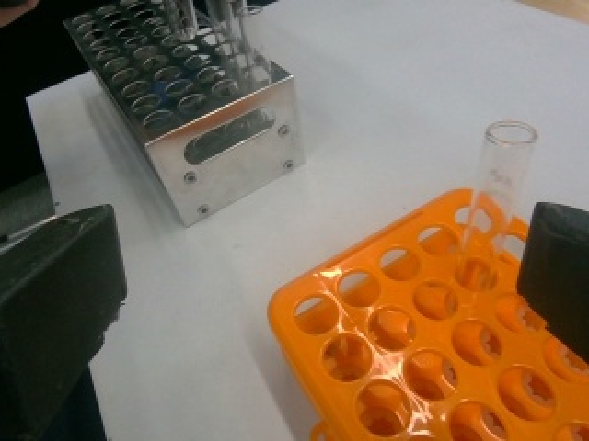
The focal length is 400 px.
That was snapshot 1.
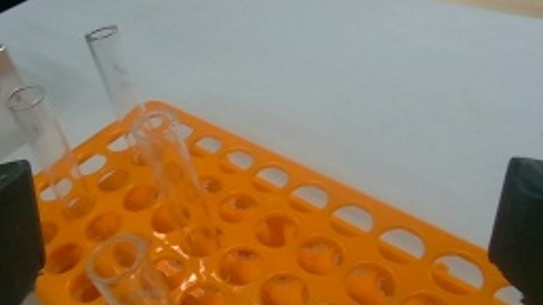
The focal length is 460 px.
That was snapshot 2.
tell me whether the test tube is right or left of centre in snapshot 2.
left
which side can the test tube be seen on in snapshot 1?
right
